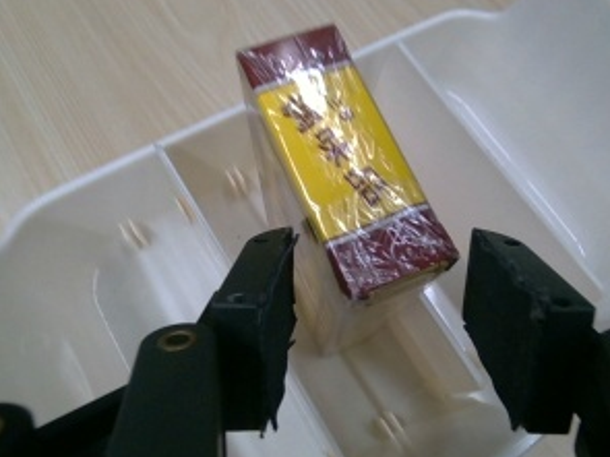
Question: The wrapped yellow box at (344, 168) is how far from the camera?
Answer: 90 mm

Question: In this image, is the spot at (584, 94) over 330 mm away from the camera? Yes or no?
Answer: No

